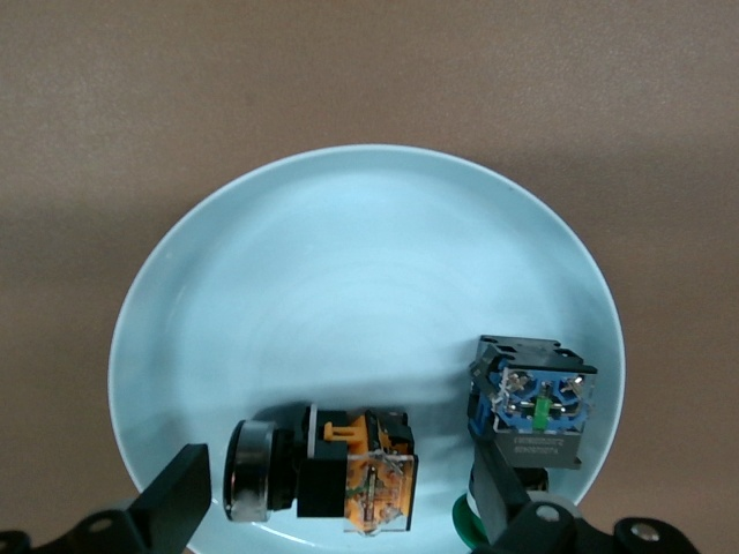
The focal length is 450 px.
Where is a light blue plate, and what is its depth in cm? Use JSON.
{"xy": [340, 279], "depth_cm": 16.8}
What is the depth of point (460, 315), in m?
0.173
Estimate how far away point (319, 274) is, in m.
0.167
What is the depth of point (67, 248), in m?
0.163
